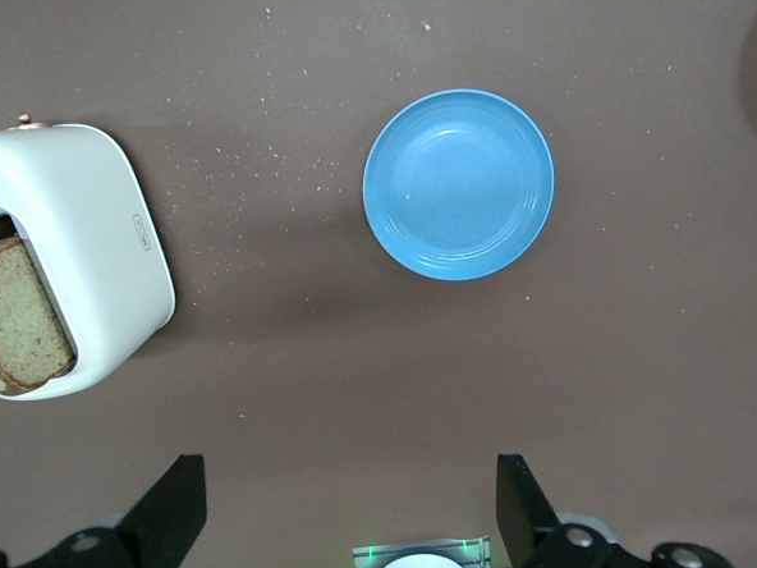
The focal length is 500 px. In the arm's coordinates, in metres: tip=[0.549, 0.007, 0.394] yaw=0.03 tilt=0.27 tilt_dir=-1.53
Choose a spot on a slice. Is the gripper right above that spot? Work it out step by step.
Slice: pixel (19, 348)
Spot straight below the gripper: (371, 212)
Error right in the image: about -0.260 m
Error up in the image: about -0.055 m
Image right, in the arm's axes = (cos(yaw), sin(yaw)) = (cos(0.03), sin(0.03)) = (1.000, 0.030)
Image up, in the arm's axes = (-sin(yaw), cos(yaw)) = (-0.030, 1.000)
Move = error right * image right + error up * image up = -0.260 * (1.000, 0.030) + (-0.055) * (-0.030, 1.000) = (-0.258, -0.063) m
Target = tip + move = (0.549, 0.007) + (-0.258, -0.063) = (0.291, -0.056) m
Distance to move = sqrt((-0.258)^2 + (-0.063)^2) = 0.266 m
Lined up (within 0.02 m)? 0.266 >= 0.02, so no
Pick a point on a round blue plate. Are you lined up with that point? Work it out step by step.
Round blue plate: pixel (458, 182)
Spot straight below the gripper: (371, 212)
Error right in the image: about 0.092 m
Error up in the image: about 0.026 m
Image right, in the arm's axes = (cos(yaw), sin(yaw)) = (cos(0.03), sin(0.03)) = (1.000, 0.030)
Image up, in the arm's axes = (-sin(yaw), cos(yaw)) = (-0.030, 1.000)
Move = error right * image right + error up * image up = 0.092 * (1.000, 0.030) + 0.026 * (-0.030, 1.000) = (0.091, 0.029) m
Target = tip + move = (0.549, 0.007) + (0.091, 0.029) = (0.640, 0.036) m
Distance to move = sqrt(0.091^2 + 0.029^2) = 0.096 m
Lined up (within 0.02 m)? 0.096 >= 0.02, so no
